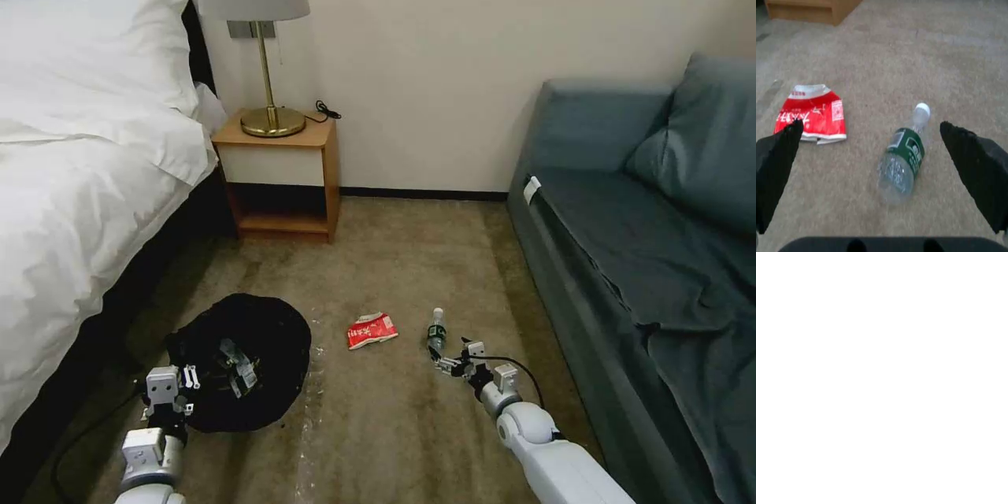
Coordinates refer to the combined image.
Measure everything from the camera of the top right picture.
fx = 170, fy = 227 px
Q: What's the spatial distance between the packet located at (813,113) and the bottle located at (904,157)?
a) 21.3 centimeters b) 14.6 centimeters
A: a) 21.3 centimeters
Q: Find the distance between the packet located at (813,113) and the camera.
a) 58.2 centimeters b) 37.2 centimeters c) 91.0 centimeters d) 142.5 centimeters
A: b) 37.2 centimeters
Q: What's the bottle located at (904,157)'s width?
a) 6.2 centimeters b) 3.3 centimeters c) 1.7 centimeters
A: a) 6.2 centimeters
Q: From the camera, how far is the bottle located at (904,157)?
a) 12.8 centimeters b) 25.3 centimeters
A: b) 25.3 centimeters
